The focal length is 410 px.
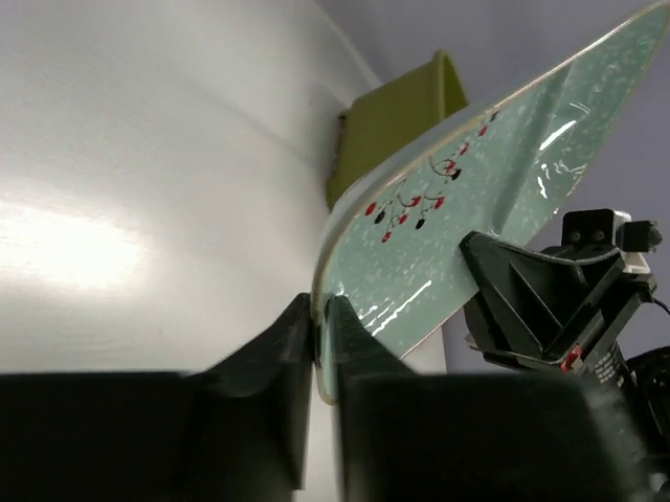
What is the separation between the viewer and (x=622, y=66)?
0.642ft

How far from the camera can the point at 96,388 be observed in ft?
0.109

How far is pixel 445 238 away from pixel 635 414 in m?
0.200

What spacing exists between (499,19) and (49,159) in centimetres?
73.7

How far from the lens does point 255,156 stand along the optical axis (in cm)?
42.4

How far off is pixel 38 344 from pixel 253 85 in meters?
0.328

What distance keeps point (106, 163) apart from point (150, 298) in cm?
9.8

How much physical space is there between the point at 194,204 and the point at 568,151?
0.904ft

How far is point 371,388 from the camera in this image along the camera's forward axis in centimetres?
3.8

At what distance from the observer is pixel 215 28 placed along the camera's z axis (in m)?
0.403

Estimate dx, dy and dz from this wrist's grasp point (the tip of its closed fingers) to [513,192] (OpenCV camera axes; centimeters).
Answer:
(10.4, -5.2, 7.8)

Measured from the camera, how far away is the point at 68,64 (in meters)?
0.269

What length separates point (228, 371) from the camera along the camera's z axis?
78 millimetres

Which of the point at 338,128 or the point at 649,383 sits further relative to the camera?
the point at 338,128

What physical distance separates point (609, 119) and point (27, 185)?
1.086 ft

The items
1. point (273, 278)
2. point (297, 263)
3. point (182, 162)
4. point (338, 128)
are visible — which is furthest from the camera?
point (338, 128)

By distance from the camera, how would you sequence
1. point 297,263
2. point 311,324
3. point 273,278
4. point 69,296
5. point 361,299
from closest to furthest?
point 311,324 < point 361,299 < point 69,296 < point 273,278 < point 297,263

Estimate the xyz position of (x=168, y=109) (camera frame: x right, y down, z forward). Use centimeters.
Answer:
(-14.0, -12.2, 33.5)

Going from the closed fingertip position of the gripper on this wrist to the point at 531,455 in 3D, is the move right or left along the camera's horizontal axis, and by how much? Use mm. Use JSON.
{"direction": "right", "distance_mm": 20}

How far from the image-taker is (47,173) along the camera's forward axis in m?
0.246

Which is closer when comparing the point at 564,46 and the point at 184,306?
the point at 184,306

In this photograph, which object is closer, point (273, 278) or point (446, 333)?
point (273, 278)

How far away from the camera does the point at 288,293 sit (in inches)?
17.02

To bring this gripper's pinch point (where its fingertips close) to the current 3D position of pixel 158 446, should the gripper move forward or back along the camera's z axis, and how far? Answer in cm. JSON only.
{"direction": "back", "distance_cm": 11.4}

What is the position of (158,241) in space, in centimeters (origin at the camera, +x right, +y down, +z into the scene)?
(-13.5, -1.2, 30.6)

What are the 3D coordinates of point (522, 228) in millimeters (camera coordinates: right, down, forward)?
(111, -17, 245)

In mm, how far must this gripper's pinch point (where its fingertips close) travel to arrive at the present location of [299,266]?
311
